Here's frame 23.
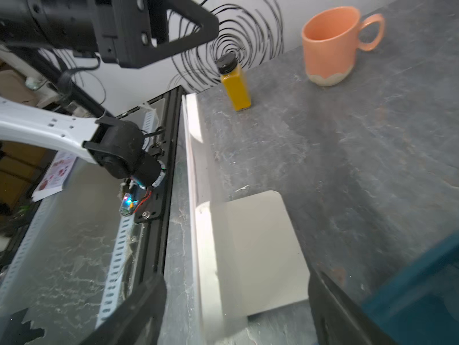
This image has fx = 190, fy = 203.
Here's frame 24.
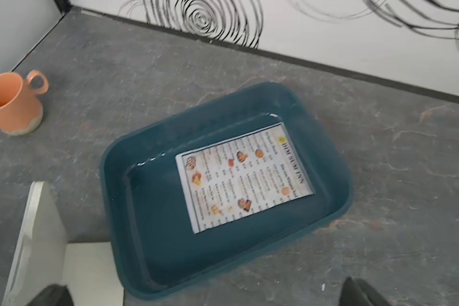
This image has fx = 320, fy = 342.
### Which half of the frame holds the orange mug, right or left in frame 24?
left

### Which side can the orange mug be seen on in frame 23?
right

